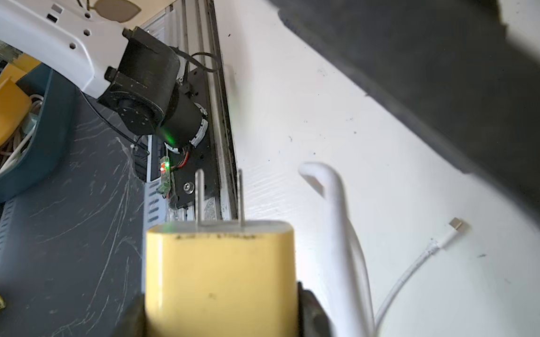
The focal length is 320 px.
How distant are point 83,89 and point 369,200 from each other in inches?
11.13

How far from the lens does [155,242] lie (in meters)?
0.087

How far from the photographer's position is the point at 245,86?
40.9cm

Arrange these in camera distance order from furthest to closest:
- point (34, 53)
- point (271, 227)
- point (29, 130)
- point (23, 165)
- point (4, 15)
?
point (29, 130), point (23, 165), point (34, 53), point (4, 15), point (271, 227)

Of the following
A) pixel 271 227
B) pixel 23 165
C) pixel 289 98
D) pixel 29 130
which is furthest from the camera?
pixel 29 130

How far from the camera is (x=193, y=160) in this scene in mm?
382

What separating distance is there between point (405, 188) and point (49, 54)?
326 millimetres

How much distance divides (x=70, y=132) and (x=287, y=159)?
43.4 cm

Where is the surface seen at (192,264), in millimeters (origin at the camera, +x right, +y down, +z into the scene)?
(-22, 24, 88)

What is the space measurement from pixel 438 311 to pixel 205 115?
291 millimetres

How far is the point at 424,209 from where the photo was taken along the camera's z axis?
280 mm

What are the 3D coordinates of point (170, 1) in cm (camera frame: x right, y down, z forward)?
(-19.0, -30.1, 56.1)

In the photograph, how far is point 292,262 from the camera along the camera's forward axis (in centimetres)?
9.3

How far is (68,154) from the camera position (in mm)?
517

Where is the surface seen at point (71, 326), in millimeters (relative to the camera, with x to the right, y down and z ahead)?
(-248, 184, 381)

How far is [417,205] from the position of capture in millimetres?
283

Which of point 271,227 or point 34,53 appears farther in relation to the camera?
point 34,53

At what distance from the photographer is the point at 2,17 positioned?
0.210m

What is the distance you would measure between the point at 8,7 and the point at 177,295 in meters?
0.264

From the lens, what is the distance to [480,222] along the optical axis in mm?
264

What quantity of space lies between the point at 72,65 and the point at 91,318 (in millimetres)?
285

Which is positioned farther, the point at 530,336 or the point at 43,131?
the point at 43,131

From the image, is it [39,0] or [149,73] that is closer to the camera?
[39,0]
